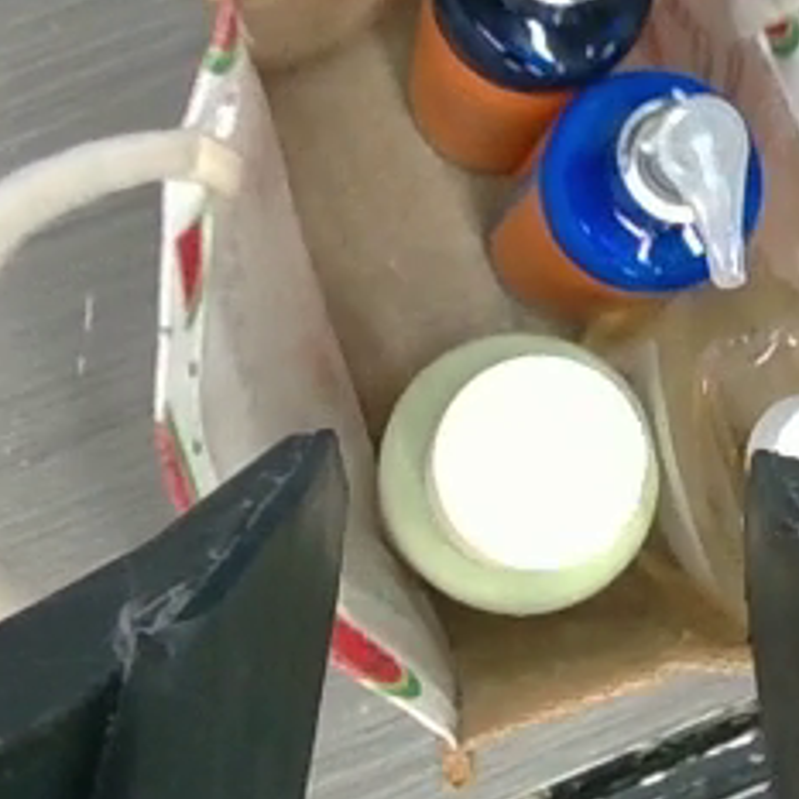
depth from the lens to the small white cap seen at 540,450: 29.7 centimeters
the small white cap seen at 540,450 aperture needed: 4.9 centimeters
